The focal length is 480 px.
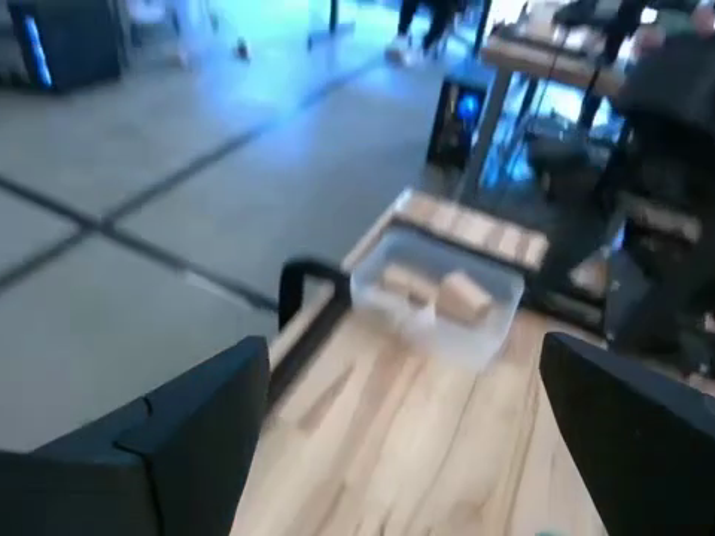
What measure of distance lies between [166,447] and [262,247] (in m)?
2.024

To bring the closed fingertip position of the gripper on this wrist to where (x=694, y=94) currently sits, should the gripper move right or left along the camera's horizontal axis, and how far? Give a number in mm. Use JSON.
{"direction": "right", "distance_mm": 133}

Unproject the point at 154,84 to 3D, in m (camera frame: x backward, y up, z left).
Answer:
(-3.290, 1.252, 1.385)

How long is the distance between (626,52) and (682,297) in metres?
1.764

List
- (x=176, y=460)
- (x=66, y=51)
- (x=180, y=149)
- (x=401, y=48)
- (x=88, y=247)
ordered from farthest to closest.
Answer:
(x=401, y=48) > (x=66, y=51) > (x=180, y=149) > (x=88, y=247) > (x=176, y=460)

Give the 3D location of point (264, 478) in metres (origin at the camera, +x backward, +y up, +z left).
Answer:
(-0.429, -0.189, 0.083)

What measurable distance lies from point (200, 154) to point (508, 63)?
1.666 meters

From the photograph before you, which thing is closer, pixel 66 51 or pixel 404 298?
pixel 404 298

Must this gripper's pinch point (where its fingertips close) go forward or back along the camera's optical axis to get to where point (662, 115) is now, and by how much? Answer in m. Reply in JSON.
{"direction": "forward", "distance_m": 0.110}

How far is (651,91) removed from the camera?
21.9 centimetres

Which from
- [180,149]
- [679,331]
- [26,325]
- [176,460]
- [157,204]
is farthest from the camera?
[180,149]

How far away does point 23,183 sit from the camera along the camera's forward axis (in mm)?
2240

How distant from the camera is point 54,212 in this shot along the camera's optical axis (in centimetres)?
209.4

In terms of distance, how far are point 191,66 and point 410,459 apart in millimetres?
3822

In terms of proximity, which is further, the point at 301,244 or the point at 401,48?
the point at 401,48

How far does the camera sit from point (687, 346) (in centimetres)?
58.0

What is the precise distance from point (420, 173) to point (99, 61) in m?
2.191

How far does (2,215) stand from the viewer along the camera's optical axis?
203.7 centimetres

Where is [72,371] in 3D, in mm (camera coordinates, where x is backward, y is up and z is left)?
(-1478, -319, 879)

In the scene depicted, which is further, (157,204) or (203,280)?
(157,204)

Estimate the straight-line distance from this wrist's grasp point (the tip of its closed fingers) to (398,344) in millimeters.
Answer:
468

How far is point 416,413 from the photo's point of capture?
501 mm

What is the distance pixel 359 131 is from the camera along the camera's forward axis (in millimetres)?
3042

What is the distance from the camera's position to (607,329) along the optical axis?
60.3cm

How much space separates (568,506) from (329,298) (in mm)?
332

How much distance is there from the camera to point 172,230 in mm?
2076

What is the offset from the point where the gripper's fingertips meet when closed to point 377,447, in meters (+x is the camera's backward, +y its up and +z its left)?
(-0.357, -0.154, -0.009)
